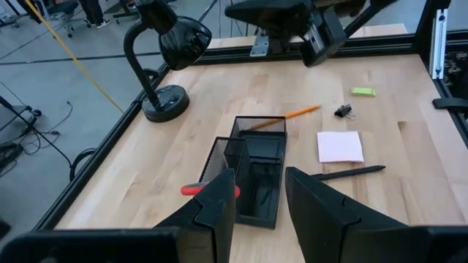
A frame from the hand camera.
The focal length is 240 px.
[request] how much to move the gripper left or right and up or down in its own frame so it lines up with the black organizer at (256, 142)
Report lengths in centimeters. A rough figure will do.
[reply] You'd move 3 cm right and 13 cm down.
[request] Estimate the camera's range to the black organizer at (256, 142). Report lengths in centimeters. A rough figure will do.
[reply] I'd say 50 cm.
